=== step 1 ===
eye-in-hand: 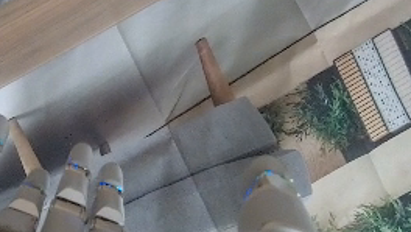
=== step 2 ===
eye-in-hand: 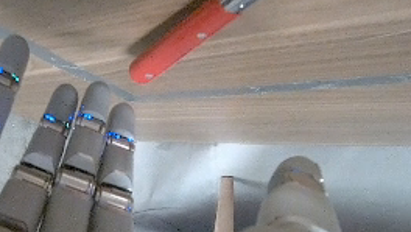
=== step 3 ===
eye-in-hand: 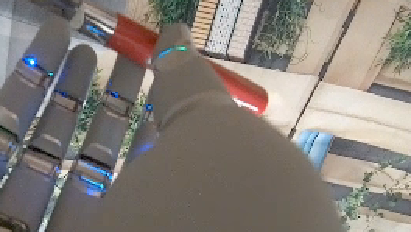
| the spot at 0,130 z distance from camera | 107 mm |
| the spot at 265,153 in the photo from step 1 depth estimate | 555 mm |
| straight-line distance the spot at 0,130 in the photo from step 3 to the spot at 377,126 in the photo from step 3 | 670 mm |
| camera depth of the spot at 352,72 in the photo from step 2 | 249 mm |
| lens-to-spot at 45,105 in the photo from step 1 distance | 550 mm |
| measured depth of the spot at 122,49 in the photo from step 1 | 569 mm |
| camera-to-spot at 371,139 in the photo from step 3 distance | 693 mm |
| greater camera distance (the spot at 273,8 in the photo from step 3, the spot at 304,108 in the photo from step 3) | the spot at 304,108 in the photo from step 3 |
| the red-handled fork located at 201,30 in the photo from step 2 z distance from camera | 165 mm |
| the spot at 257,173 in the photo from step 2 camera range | 544 mm |
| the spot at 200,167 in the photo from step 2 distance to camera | 580 mm |
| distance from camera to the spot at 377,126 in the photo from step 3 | 680 mm |
